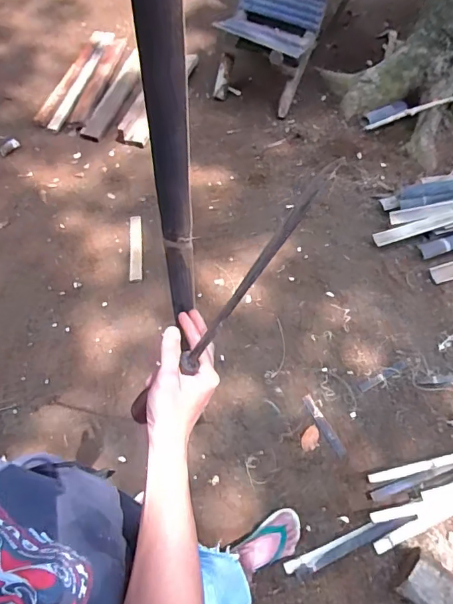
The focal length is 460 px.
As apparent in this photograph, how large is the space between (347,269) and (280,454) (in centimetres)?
76.8

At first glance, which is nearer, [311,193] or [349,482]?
[349,482]

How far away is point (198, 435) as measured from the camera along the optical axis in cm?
146.8

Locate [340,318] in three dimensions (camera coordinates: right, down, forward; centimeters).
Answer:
(41.6, 5.9, 169.0)

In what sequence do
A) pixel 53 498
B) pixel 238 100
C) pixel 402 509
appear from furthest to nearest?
pixel 238 100
pixel 402 509
pixel 53 498

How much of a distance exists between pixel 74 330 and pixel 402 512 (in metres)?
1.226

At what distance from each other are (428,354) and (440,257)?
0.412m

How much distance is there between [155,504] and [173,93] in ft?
1.189

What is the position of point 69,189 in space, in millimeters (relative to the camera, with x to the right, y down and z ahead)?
(-695, -498, 2047)

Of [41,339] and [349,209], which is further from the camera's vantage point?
[349,209]

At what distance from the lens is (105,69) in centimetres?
243.1

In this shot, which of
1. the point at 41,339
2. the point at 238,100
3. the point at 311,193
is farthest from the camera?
the point at 238,100

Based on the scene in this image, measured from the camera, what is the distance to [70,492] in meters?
0.482

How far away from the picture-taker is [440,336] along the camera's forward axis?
5.476 ft

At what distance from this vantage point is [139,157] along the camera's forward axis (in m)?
2.151

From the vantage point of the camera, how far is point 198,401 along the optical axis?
0.498 meters

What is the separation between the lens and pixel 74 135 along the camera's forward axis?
2.233 m

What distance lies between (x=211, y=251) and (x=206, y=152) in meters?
0.589

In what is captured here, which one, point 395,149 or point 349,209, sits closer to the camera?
point 349,209

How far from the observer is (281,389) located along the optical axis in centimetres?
156.7

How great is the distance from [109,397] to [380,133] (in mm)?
1782

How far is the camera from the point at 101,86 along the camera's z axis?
7.843ft

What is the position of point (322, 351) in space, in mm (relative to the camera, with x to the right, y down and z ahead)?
(336, 173, 1621)
